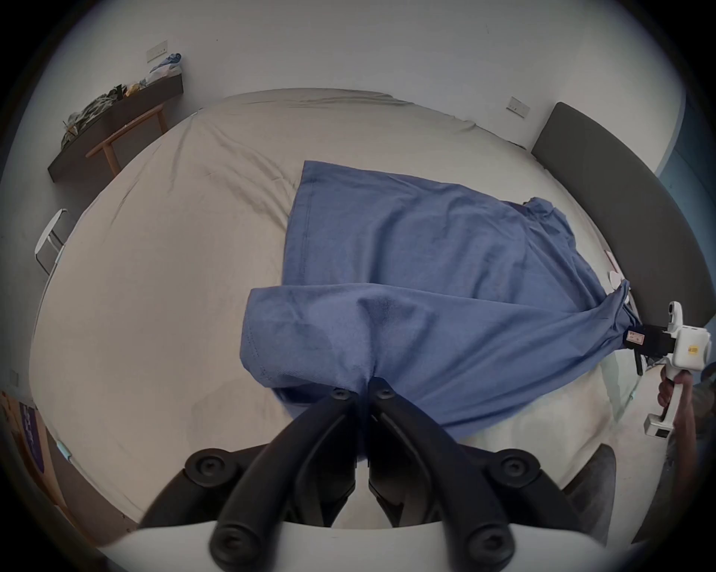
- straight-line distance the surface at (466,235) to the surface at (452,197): 3.7 inches
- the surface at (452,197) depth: 12.8 inches
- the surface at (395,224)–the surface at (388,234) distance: 1.0 inches
